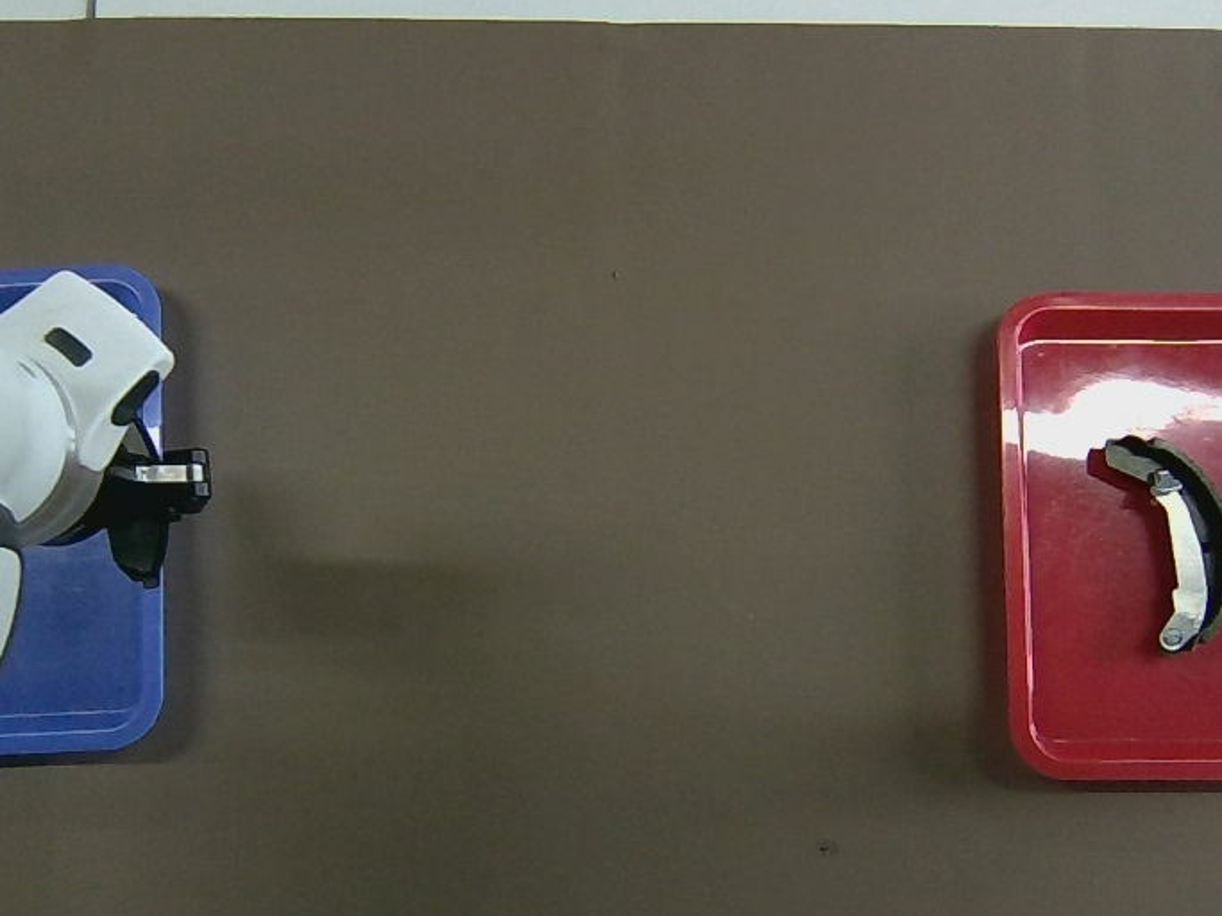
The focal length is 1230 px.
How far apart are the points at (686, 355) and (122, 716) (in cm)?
46.2
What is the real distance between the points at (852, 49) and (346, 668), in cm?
57.6
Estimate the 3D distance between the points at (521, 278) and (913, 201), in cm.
28.9
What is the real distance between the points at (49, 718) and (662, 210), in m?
0.56
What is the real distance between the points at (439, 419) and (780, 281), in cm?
26.4
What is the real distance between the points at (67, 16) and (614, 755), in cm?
67.4
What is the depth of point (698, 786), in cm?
84.1
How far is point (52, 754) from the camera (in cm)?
83.1
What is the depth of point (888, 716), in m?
0.84
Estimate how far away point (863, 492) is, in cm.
86.4
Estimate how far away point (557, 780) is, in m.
0.84
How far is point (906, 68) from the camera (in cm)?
89.4
